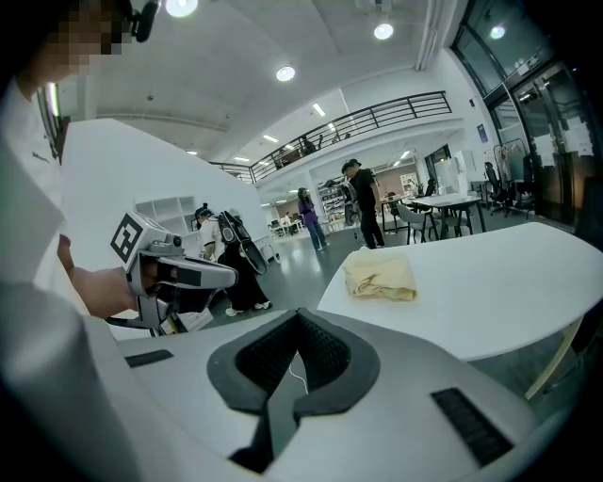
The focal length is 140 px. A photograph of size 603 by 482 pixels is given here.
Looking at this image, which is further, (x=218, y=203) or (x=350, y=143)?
(x=350, y=143)

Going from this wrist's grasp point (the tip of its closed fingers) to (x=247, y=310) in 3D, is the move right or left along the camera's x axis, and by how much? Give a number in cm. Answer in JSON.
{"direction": "left", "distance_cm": 71.0}

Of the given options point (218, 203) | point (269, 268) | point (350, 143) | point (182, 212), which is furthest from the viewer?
point (350, 143)

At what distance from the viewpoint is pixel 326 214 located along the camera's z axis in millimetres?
5165

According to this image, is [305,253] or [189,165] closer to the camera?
[189,165]

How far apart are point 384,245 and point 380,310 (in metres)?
2.644

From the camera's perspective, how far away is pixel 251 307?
1.833 m

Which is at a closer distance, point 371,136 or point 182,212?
point 182,212

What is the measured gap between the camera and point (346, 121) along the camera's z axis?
3846mm

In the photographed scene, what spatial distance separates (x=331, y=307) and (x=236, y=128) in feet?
26.186

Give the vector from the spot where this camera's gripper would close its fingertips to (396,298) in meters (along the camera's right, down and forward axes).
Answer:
(0.288, 0.123, 0.237)

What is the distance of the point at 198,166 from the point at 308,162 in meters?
3.555

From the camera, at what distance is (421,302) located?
291 millimetres

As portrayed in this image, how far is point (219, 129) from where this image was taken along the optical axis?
5201mm

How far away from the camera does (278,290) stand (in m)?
2.187

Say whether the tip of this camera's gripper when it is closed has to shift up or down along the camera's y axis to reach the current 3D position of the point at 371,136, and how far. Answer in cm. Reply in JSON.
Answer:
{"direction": "up", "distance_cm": 313.7}

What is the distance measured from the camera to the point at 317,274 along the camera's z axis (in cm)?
236.3

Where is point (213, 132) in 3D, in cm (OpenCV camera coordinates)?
(-399.5, -498.1, 522.1)

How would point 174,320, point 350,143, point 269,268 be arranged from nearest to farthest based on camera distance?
1. point 174,320
2. point 269,268
3. point 350,143

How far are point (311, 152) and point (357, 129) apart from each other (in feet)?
5.981

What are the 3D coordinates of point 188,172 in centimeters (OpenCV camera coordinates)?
(-208.8, -124.5, 219.4)

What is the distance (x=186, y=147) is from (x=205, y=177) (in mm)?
5576

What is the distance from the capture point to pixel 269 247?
3437 mm

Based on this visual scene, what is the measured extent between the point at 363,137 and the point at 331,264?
396.1 cm

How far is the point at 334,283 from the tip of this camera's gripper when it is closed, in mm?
473

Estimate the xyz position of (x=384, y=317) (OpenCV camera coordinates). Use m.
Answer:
(0.221, 0.204, 0.303)

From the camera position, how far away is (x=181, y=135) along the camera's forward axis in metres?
4.415
